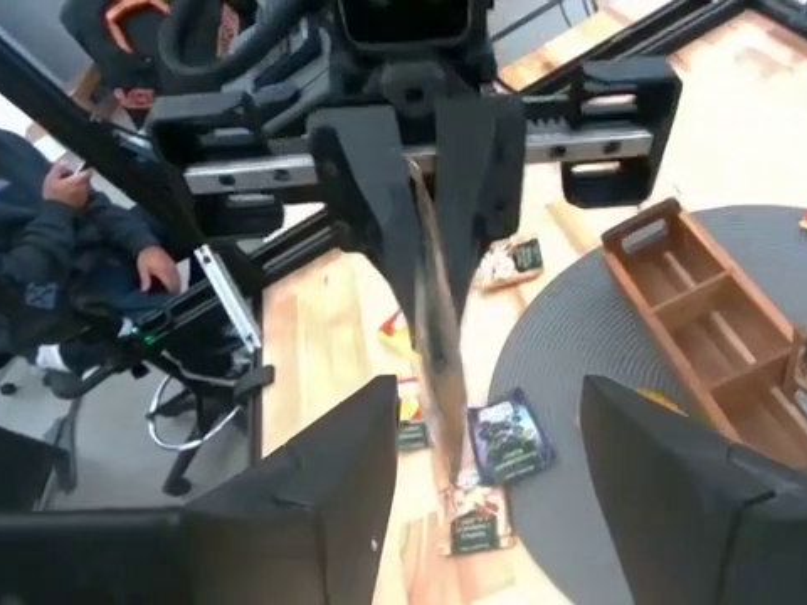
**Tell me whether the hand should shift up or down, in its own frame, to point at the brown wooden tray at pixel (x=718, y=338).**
down

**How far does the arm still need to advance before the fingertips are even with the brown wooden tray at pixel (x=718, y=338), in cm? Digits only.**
29.7

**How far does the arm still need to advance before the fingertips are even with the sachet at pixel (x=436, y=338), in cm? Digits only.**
3.8

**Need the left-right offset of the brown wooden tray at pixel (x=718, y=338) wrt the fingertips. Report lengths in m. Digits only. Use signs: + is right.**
0.205

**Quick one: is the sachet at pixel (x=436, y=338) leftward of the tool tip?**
yes

